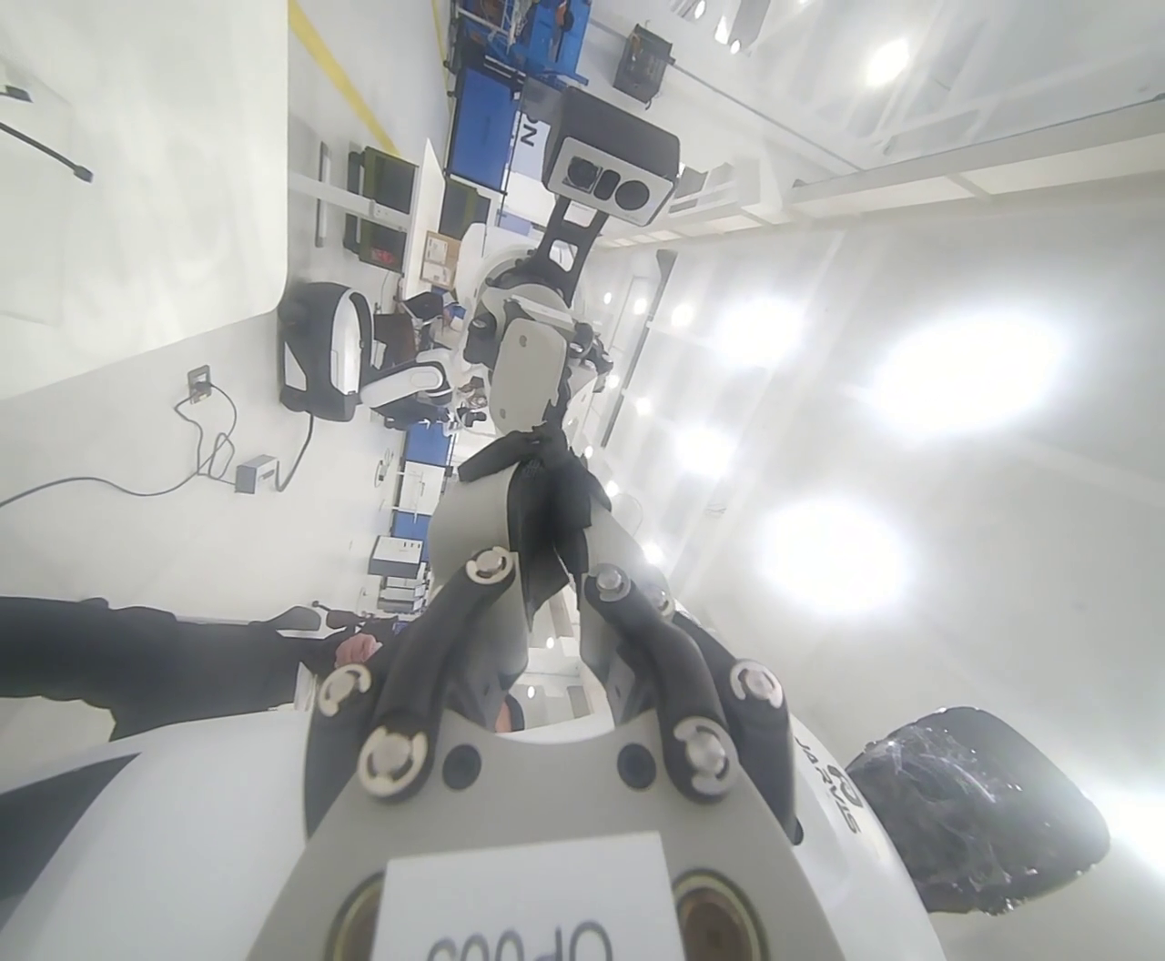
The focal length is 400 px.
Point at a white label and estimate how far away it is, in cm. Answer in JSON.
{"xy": [596, 899], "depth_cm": 5.1}
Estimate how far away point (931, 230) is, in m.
3.605
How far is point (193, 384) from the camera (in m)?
1.384
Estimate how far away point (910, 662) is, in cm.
310.5
